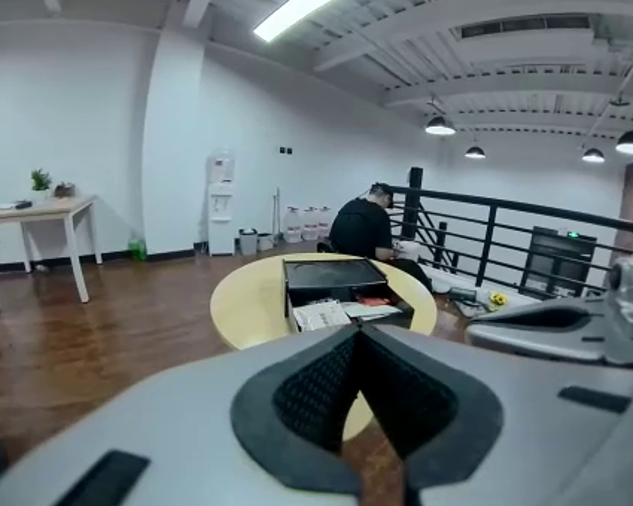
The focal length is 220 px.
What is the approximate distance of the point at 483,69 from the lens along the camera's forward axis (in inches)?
80.23

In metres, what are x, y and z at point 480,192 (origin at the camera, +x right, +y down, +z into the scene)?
(4.117, -1.429, 4.610)

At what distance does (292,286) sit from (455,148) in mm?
6298

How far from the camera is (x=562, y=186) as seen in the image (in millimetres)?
3106

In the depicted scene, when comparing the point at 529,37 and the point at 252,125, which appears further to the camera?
the point at 252,125

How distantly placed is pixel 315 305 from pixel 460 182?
6.132 m

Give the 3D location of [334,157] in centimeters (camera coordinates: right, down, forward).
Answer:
(26.9, -160.4, 353.7)

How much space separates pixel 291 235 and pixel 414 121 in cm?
405.7

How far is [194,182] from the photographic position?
2.519 metres

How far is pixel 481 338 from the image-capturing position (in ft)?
0.453

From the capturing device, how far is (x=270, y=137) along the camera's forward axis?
2866 millimetres

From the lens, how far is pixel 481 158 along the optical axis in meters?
4.311

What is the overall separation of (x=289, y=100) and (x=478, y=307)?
3443 mm

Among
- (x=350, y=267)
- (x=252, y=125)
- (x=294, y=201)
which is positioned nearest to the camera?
(x=350, y=267)

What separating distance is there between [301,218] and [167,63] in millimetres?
2592

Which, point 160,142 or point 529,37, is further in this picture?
point 160,142

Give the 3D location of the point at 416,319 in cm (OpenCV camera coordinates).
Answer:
(23.6, 16.8, 51.2)

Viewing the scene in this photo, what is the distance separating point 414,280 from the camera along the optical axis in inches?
27.45

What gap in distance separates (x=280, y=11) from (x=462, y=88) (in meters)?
2.976

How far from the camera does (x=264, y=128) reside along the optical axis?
2.773m

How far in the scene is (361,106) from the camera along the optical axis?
11.425 ft

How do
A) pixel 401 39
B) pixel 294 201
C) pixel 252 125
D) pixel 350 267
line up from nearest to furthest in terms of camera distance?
pixel 350 267 < pixel 401 39 < pixel 252 125 < pixel 294 201

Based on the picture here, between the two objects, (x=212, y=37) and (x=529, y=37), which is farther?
(x=212, y=37)
